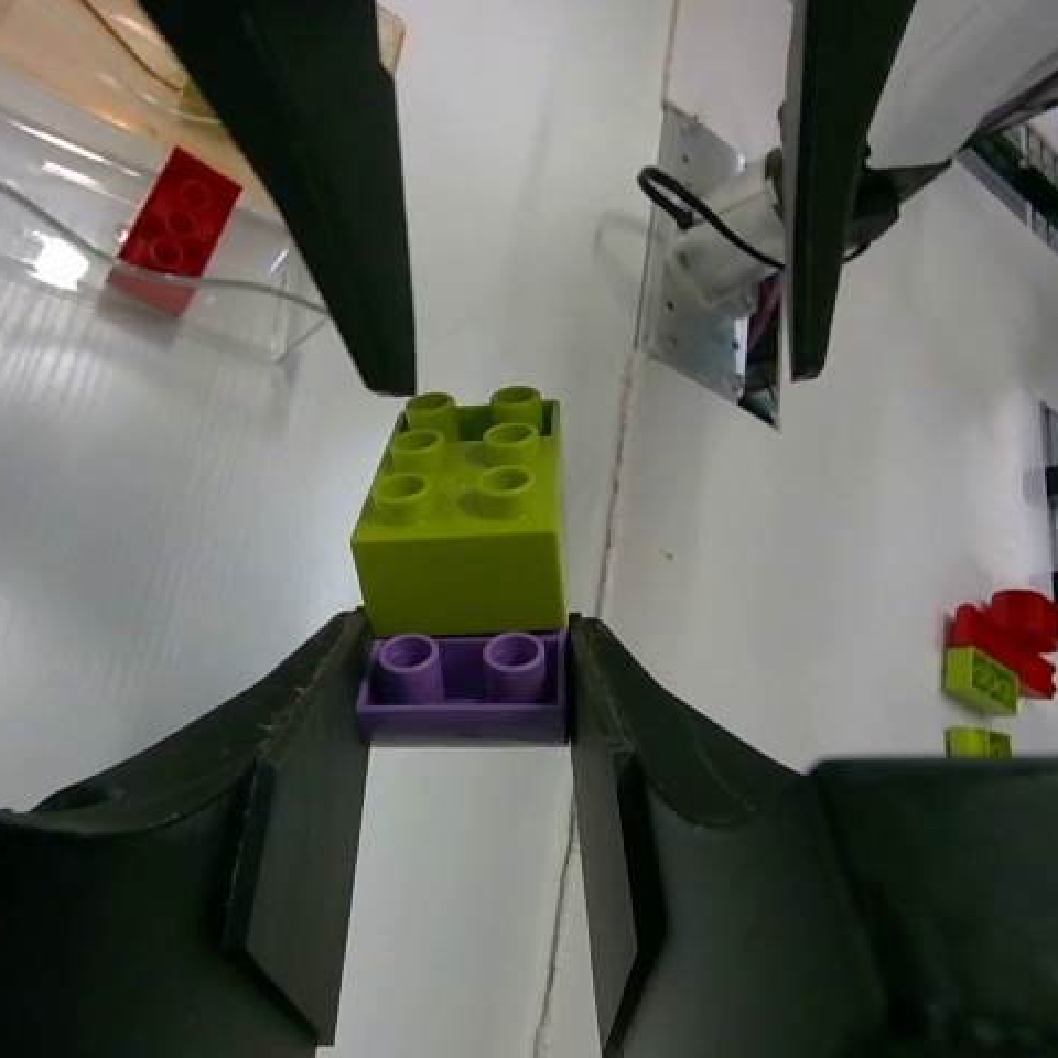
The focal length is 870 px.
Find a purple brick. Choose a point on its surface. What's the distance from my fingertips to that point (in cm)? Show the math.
Where the fingertips would meet: at (469, 638), depth ≈ 14.9 cm
Purple brick: at (448, 688), depth ≈ 13.7 cm
Ahead = object depth - fingertip depth = 13.7 - 14.9 = -1.2 cm
Right of the fingertips ≈ -0.3 cm
Down from the fingertips ≈ 0.7 cm
Total distance = √(ahead² + right² + down²) = √((-1.2)² + (-0.3)² + 0.7²) = 1.4 cm
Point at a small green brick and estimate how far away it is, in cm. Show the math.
Position in the image: (459, 534)
Opposite edges: (363, 514), (561, 509)
Apparent size = √((561 - 363)² + (514 - 509)²) = 198 px
Real size ≈ 3.1 cm
Distance from the camera = focal length × real size / apparent size = 870 × 3.1 / 198 = 13.6 cm
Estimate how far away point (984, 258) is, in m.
0.833
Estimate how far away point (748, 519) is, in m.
0.551
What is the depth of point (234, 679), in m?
0.355
